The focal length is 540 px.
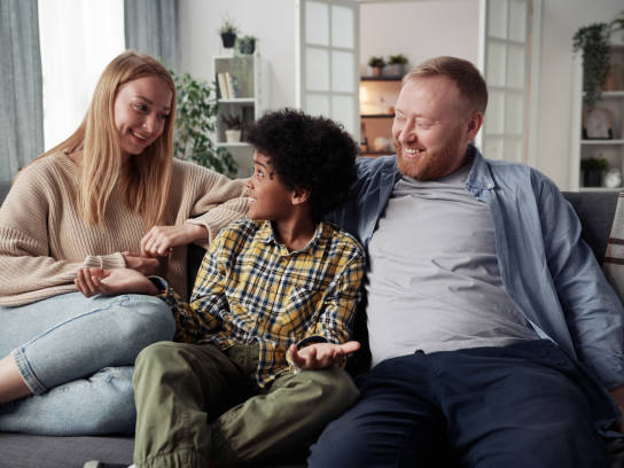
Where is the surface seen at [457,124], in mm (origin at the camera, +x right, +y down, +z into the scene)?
(396, -299, 1484)

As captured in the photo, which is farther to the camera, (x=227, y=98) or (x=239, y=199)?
(x=227, y=98)

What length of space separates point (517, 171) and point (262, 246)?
28.5 inches

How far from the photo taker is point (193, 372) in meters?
1.10

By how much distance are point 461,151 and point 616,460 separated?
2.75 feet

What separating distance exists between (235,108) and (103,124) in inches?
138

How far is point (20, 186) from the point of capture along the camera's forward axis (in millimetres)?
1465

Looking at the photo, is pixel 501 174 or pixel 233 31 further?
pixel 233 31

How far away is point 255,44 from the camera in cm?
476

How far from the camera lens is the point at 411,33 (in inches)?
244

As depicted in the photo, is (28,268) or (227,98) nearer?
(28,268)

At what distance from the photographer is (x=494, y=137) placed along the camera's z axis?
13.7 ft

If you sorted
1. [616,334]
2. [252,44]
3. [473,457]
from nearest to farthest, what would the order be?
[473,457], [616,334], [252,44]

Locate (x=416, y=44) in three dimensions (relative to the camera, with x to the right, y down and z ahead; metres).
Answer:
(1.20, -2.17, 6.19)

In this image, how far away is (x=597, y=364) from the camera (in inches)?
50.4

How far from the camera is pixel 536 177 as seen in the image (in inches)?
57.2

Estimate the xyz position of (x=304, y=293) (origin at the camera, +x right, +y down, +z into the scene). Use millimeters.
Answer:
(-18, 143, 1307)

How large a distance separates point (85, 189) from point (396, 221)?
33.6 inches

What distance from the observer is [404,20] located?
6186mm

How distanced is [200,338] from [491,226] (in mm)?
805

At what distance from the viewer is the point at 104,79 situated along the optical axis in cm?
152

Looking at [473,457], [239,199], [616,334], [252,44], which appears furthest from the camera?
[252,44]

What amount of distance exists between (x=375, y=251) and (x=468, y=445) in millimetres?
538
